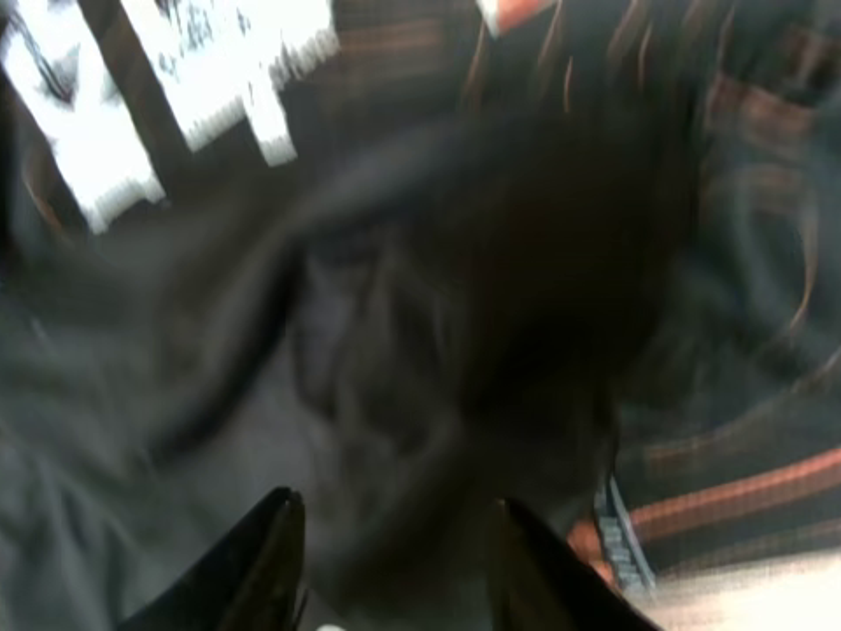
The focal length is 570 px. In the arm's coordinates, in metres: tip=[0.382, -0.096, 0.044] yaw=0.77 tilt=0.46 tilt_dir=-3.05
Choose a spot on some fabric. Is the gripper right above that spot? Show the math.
Fabric: pixel (372, 326)
Where the gripper would land: (466, 423)
Offset right in the image ≈ -0.025 m
Offset up in the image ≈ 0.023 m
Image right, in the arm's axes = (cos(yaw), sin(yaw)) = (cos(0.77), sin(0.77)) = (0.718, 0.696)
Image up, in the arm's axes = (-sin(yaw), cos(yaw)) = (-0.696, 0.718)
Move = offset right × image right + offset up × image up = -0.025 × (0.718, 0.696) + 0.023 × (-0.696, 0.718) = (-0.034, -0.001) m
New position = tip + move = (0.382, -0.096) + (-0.034, -0.001) = (0.348, -0.097) m
Length of the move = √((-0.034)² + (-0.001)²) = 0.034 m
Lined up (within 0.02 m)? 0.034 ≥ 0.02, so no
